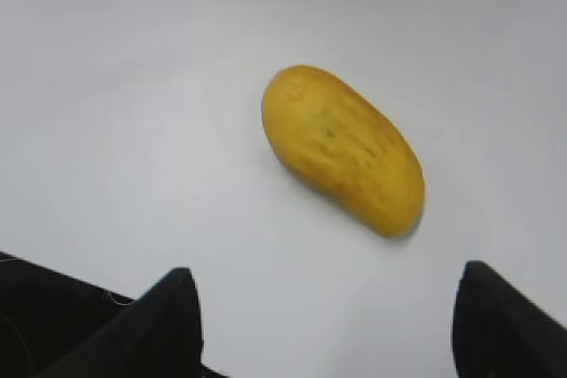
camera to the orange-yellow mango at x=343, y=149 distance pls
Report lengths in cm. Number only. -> 29.5
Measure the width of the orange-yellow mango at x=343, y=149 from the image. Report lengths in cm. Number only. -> 5.6
